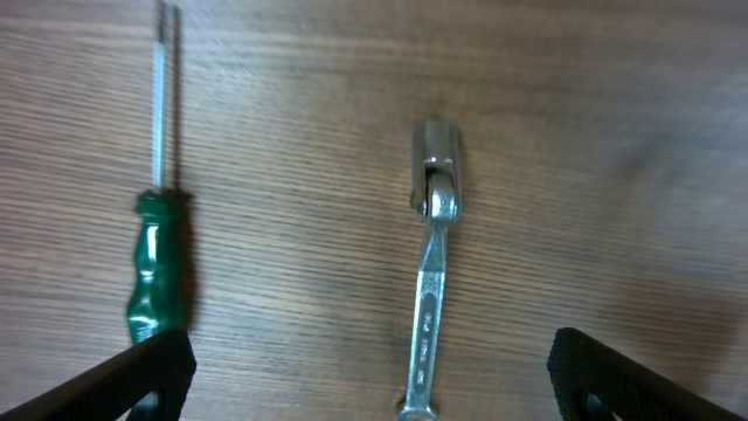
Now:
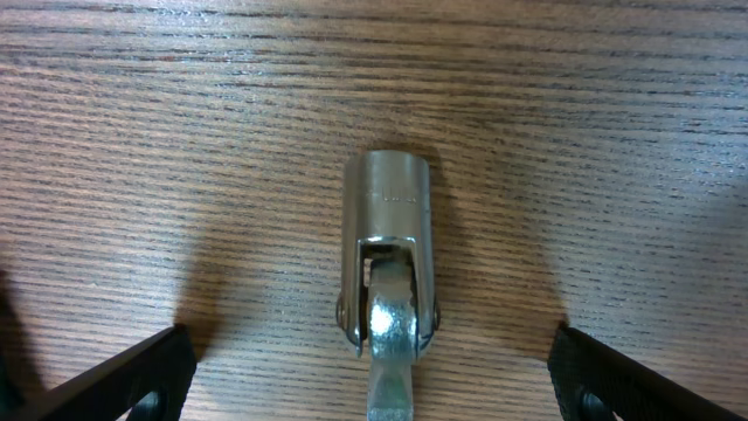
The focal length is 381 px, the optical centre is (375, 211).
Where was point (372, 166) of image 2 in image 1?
[427, 128]
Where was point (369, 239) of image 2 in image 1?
[429, 160]
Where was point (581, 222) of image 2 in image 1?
[544, 173]
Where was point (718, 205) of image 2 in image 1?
[623, 164]
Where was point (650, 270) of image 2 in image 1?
[588, 206]
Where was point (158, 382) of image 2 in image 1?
on the gripper
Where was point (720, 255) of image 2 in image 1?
[628, 197]
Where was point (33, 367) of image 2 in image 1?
[189, 268]
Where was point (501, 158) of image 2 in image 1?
[496, 132]
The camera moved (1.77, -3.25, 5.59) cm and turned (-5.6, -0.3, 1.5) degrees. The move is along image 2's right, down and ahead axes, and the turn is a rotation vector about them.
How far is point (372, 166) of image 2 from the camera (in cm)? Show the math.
Same point in image 1: (427, 128)
Lens distortion: small
Corrected for the turn = (427, 128) rotated by (5.6, 0.3, -1.5) degrees = (428, 87)
Disparity in y = 87 - 166 = -79 px
Pixels from centre = 87 - 211 = -124 px
Depth = (focal length * move down - pixels from centre * move ahead) / disparity = (381 * (-3.25) - (-124) * 5.59) / (-79) = (-1238.25 - (-693.16)) / (-79) = -545.09 / (-79) = 6.9 cm
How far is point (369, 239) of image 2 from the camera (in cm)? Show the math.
Same point in image 1: (429, 160)
Lens distortion: small
Corrected for the turn = (429, 160) rotated by (5.6, 0.3, -1.5) degrees = (430, 120)
Disparity in y = 120 - 239 = -119 px
Pixels from centre = 120 - 211 = -91 px
Depth = (focal length * move down - pixels from centre * move ahead) / disparity = (381 * (-3.25) - (-91) * 5.59) / (-119) = (-1238.25 - (-508.69)) / (-119) = -729.56 / (-119) = 6.1 cm
